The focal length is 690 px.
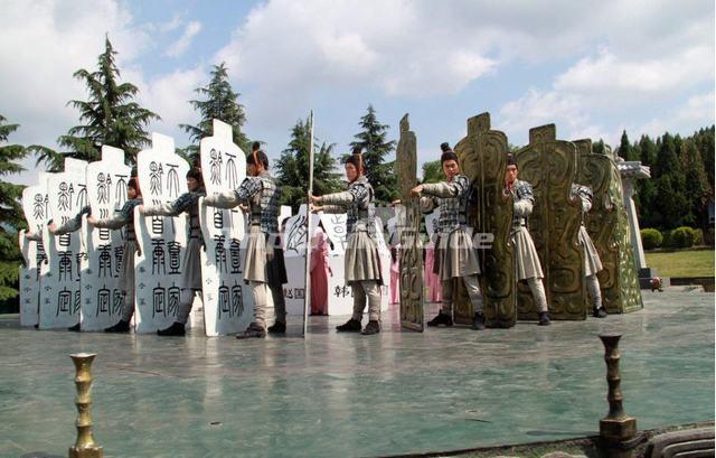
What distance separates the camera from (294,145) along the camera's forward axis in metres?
27.7

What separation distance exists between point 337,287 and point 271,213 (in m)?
3.36

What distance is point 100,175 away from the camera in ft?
27.5

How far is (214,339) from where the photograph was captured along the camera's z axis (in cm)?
706

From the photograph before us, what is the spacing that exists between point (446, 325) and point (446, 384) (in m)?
3.80

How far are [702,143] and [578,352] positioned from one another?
38125 mm

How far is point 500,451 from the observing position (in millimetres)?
2791

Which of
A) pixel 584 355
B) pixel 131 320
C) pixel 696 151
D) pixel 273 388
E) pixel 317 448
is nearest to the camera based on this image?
pixel 317 448

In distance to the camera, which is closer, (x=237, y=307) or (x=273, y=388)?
(x=273, y=388)

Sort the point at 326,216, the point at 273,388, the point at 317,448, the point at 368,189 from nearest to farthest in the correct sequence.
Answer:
the point at 317,448 → the point at 273,388 → the point at 368,189 → the point at 326,216

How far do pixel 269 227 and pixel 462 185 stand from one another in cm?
211

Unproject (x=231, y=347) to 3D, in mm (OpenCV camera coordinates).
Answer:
(-1155, 1079, 6301)

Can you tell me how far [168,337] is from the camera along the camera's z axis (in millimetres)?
7359

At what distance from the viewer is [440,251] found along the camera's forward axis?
25.2 ft

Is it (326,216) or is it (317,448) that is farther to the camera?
(326,216)

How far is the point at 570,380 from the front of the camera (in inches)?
166

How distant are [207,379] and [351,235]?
3.09 meters

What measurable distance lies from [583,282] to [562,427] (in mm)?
5054

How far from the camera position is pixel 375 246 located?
7383 mm

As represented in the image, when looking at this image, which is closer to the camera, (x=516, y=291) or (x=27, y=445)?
(x=27, y=445)

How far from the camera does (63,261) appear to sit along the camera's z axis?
918cm

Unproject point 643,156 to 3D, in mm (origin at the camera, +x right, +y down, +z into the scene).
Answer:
(16345, -4158, 39594)

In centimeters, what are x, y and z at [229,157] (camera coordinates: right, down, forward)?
(-142, -79, 768)
